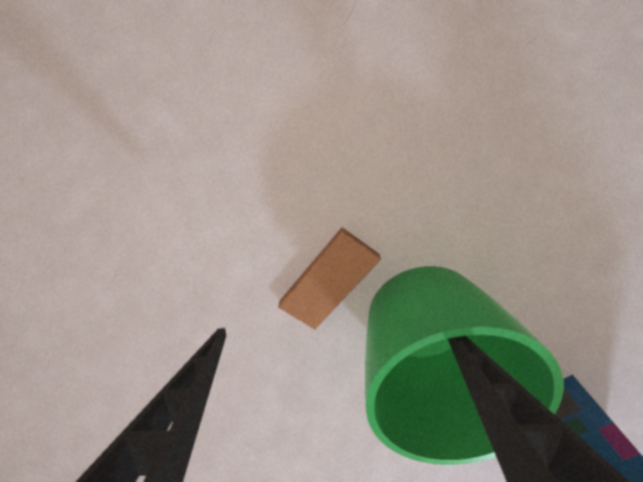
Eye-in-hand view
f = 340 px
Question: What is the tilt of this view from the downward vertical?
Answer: approx. 25°

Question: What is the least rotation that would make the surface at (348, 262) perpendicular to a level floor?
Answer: approx. 90°

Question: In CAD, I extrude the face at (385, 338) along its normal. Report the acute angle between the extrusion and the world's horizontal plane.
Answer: approx. 6°

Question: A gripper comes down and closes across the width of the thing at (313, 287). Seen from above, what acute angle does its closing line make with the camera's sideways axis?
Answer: approx. 36°

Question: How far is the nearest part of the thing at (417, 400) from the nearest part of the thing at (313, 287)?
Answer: approx. 1.4 cm

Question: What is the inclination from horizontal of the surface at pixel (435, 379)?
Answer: approx. 80°

